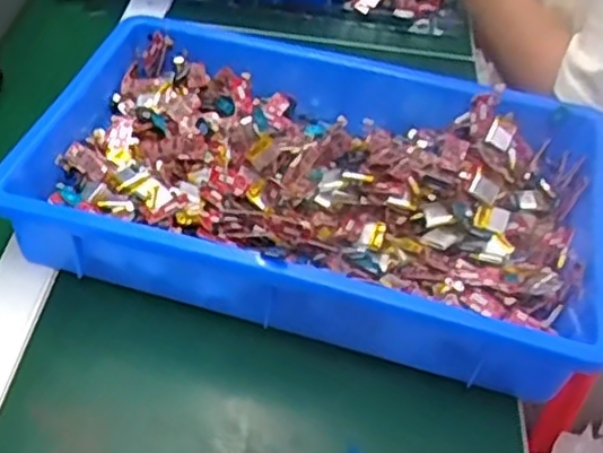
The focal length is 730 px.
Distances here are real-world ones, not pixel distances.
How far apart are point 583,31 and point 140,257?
518 mm

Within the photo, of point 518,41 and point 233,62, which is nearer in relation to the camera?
point 233,62

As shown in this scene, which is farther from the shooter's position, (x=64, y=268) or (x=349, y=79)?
(x=349, y=79)

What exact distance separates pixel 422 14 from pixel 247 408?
489 millimetres

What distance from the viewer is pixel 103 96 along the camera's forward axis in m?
0.575

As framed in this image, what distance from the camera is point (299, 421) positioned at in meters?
0.412

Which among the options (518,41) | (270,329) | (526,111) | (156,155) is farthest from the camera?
(518,41)

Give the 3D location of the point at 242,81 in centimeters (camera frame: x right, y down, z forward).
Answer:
(-4.8, -11.1, 59.6)

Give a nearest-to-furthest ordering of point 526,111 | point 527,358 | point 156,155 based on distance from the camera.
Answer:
1. point 527,358
2. point 156,155
3. point 526,111

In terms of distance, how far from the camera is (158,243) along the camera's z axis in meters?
0.420

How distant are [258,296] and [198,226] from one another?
0.215ft

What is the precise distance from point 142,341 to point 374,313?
0.466ft

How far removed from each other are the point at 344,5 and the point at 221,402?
491 millimetres

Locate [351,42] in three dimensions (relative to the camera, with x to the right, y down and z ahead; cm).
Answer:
(4.4, -17.1, 74.9)

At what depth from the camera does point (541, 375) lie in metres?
0.418

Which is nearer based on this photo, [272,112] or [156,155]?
[156,155]

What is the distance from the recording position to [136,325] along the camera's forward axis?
45.1 centimetres

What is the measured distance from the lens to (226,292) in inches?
17.32

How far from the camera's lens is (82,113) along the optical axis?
561 mm

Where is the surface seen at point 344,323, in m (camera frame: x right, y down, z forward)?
(0.025, 0.057, 0.434)

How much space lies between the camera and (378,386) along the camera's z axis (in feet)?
1.460

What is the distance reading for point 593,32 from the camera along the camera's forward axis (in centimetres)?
72.9

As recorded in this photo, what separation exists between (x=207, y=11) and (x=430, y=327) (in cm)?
49.2
